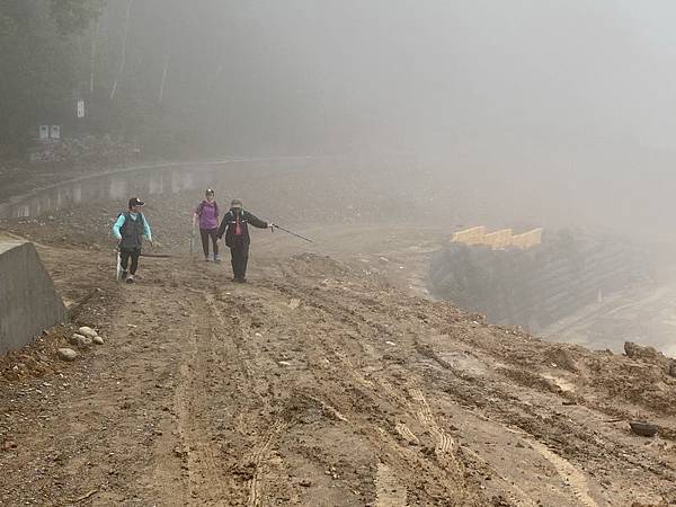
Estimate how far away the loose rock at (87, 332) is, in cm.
813.3
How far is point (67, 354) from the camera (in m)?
7.324
